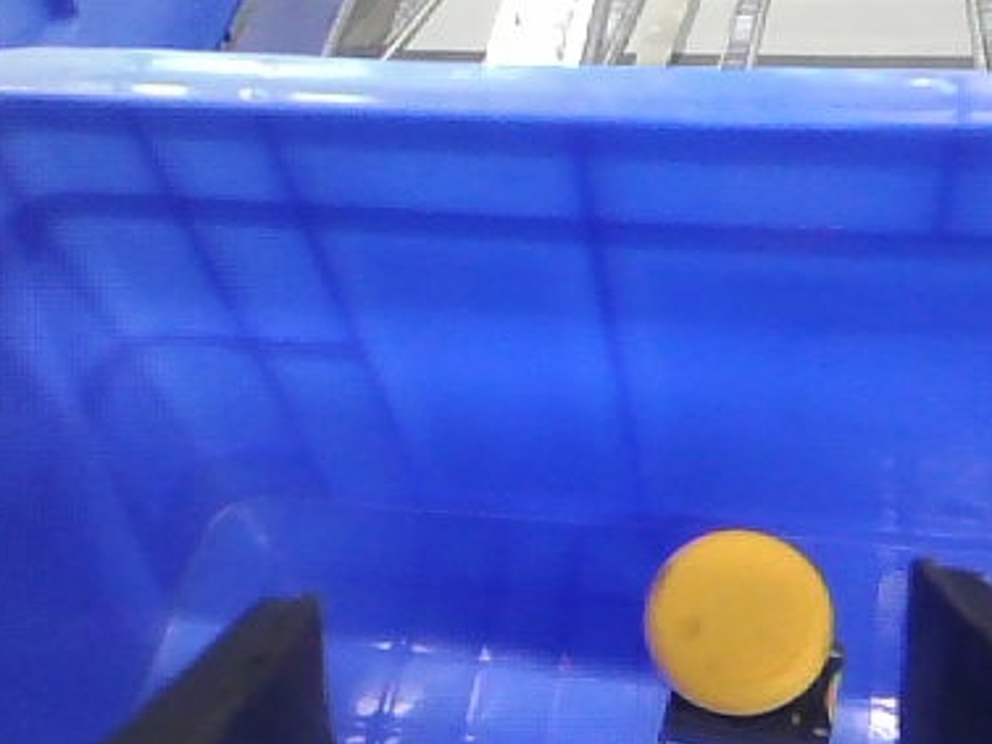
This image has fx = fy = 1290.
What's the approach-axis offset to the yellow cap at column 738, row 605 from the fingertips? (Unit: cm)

13.2

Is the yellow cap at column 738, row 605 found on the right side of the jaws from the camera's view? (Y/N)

Y

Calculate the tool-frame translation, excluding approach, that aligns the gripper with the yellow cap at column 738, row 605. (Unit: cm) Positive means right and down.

2.7, 7.7

